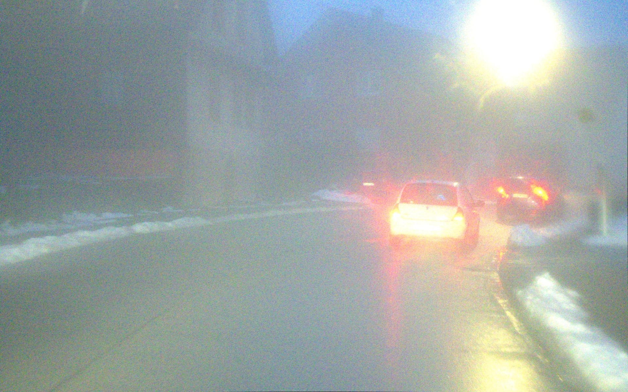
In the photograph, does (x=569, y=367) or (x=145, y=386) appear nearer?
(x=145, y=386)

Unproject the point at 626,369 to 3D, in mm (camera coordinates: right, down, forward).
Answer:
(2285, 1285, 8144)

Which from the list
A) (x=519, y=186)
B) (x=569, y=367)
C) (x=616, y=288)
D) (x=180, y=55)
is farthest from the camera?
(x=519, y=186)

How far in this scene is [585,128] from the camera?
24907mm

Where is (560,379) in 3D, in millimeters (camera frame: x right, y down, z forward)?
(1902, 1428, 8582)

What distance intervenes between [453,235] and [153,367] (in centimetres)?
1406

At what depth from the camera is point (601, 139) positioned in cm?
2485

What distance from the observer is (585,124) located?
81.8 feet

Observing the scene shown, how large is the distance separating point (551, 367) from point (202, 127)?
24.5m

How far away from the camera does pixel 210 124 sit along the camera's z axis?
110 feet

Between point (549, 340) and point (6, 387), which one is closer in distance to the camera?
point (6, 387)

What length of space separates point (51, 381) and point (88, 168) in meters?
25.7

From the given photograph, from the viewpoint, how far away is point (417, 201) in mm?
22201

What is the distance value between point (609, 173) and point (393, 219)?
5.53 meters

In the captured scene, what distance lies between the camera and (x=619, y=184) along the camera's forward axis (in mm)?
24835

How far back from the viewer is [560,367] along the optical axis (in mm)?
9036

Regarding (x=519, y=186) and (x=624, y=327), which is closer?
(x=624, y=327)

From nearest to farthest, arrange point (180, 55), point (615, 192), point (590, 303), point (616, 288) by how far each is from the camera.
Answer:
point (590, 303)
point (616, 288)
point (615, 192)
point (180, 55)

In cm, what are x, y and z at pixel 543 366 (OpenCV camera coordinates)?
(187, 141, 906)

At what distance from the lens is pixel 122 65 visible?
3286 cm

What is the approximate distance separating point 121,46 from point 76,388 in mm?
26225

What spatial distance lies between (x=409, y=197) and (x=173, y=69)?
12284 millimetres

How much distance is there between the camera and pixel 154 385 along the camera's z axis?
7.84 metres
